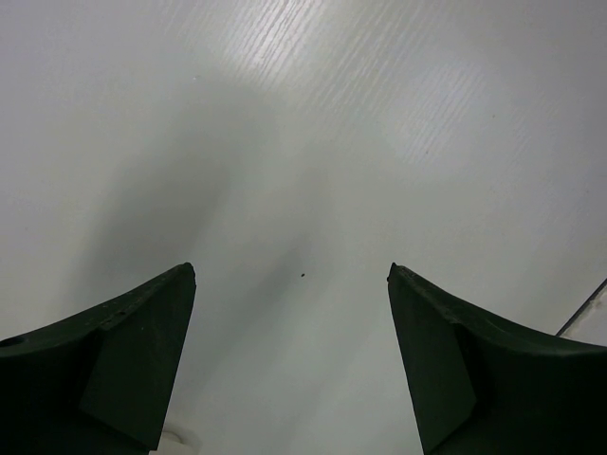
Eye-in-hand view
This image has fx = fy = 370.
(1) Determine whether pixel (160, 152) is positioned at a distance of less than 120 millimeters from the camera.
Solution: No.
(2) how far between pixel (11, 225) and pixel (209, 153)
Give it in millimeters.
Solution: 137 millimeters.
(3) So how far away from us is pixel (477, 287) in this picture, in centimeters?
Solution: 31.7 centimeters.
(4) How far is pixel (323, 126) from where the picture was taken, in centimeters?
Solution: 25.1 centimeters.
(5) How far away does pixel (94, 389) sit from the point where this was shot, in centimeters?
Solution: 8.0 centimeters.
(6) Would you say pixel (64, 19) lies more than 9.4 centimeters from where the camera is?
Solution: Yes.
